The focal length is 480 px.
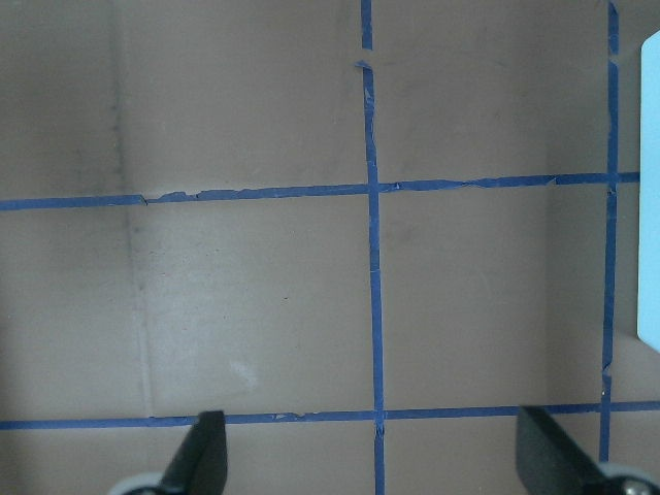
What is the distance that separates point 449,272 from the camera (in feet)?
1.604

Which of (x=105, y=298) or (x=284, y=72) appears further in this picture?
(x=105, y=298)

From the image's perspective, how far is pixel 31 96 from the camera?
0.478 metres

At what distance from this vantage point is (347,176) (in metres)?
0.480

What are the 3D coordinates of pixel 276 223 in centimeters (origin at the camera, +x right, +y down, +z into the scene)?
(-6.1, -2.1, 48.7)

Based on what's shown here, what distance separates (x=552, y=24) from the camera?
17.98 inches

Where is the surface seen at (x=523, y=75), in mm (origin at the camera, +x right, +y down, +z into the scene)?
(182, -164, 463)

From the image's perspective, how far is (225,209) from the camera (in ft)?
1.597

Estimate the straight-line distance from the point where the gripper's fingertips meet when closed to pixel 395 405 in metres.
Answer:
0.369

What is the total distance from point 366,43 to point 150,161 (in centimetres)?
24.5

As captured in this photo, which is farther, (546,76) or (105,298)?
(105,298)

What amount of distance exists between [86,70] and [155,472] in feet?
1.414

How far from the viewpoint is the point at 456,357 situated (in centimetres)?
50.0

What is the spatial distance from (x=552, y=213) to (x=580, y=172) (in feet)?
0.158

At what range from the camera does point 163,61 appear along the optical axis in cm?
47.0

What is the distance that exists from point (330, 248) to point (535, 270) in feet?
0.692

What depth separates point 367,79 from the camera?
468 millimetres

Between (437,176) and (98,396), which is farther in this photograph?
(98,396)

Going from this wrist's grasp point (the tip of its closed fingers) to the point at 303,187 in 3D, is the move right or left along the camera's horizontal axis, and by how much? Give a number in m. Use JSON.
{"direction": "left", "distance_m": 0.044}

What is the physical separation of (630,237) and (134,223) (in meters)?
0.505

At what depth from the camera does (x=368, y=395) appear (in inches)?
19.95

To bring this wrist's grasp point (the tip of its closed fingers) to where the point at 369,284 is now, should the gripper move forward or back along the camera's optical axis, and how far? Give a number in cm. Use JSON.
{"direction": "forward", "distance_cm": 33.3}

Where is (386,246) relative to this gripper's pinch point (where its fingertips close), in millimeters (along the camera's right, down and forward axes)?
(40, -57, 328)

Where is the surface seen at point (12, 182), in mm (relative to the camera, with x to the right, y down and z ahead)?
(-333, -64, 489)

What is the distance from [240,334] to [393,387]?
6.72 inches
